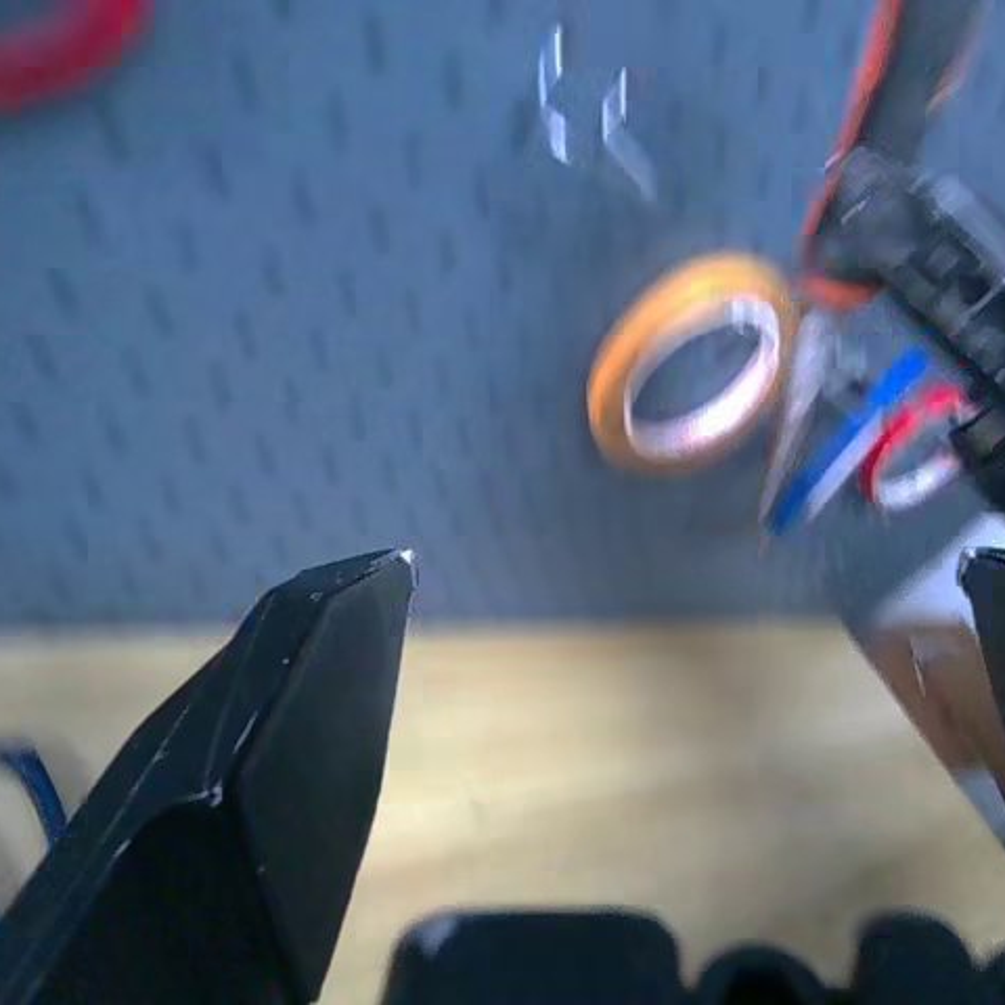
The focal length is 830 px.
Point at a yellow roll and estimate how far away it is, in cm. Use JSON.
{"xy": [601, 411], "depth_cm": 36.2}
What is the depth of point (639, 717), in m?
0.43
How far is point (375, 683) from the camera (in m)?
0.09
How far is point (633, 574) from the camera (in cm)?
49.7
